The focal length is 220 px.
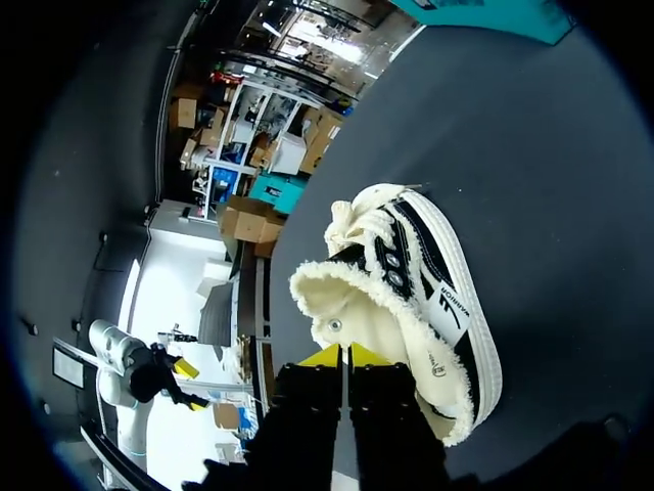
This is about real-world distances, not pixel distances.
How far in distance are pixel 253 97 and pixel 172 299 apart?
9.042 ft

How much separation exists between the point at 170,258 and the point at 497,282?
139.22 inches

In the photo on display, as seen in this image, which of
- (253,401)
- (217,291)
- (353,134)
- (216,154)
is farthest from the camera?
(217,291)

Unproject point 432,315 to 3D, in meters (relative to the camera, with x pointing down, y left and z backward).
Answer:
(0.033, -0.055, -0.118)

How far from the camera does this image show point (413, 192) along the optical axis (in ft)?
0.668

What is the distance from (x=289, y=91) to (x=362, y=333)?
242.9cm

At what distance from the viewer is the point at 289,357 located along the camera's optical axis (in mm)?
481

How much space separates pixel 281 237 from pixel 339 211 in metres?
0.574

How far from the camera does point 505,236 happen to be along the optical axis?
13.4 centimetres

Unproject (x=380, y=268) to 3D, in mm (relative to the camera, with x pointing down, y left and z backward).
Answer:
(5, -22, -116)

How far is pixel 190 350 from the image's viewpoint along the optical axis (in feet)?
6.758

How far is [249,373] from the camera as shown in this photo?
1060 mm

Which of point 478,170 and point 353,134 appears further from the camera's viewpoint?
point 353,134

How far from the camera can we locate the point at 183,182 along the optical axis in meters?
2.360

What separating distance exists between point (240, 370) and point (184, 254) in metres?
2.456

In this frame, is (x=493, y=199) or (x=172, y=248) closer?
(x=493, y=199)

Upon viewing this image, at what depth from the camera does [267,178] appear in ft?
4.736

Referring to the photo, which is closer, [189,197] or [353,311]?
[353,311]

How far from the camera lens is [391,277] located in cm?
11.9

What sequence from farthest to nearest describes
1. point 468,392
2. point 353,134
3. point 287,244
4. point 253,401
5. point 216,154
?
point 216,154
point 253,401
point 287,244
point 353,134
point 468,392

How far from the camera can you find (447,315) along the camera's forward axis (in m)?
0.120

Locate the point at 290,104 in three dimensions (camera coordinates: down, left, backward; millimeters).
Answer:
(-1624, 527, -1777)

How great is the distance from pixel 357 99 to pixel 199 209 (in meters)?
2.606
